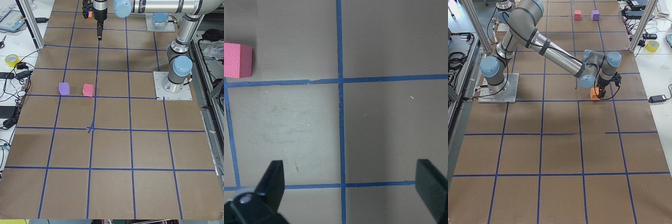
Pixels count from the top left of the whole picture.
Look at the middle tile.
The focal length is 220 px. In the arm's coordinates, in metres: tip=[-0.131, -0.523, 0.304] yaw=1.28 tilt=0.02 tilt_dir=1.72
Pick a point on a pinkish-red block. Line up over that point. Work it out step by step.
Pinkish-red block: at (228, 58)
Where the gripper would land: (340, 99)
Gap right in the picture ≈ -0.195 m
Gap up in the picture ≈ 0.087 m
Picture right, in the arm's axes = (cos(yaw), sin(yaw)) = (cos(1.28), sin(1.28)) = (0.287, 0.958)
Picture up, in the arm's axes = (-sin(yaw), cos(yaw)) = (-0.958, 0.287)
Move = gap right × picture right + gap up × picture up = -0.195 × (0.287, 0.958) + 0.087 × (-0.958, 0.287) = (-0.139, -0.162) m
New position = tip + move = (-0.131, -0.523) + (-0.139, -0.162) = (-0.270, -0.685) m
Length of the move = √((-0.139)² + (-0.162)²) = 0.213 m
Lined up before the move (within 0.02 m)? 0.213 ≥ 0.02, so no
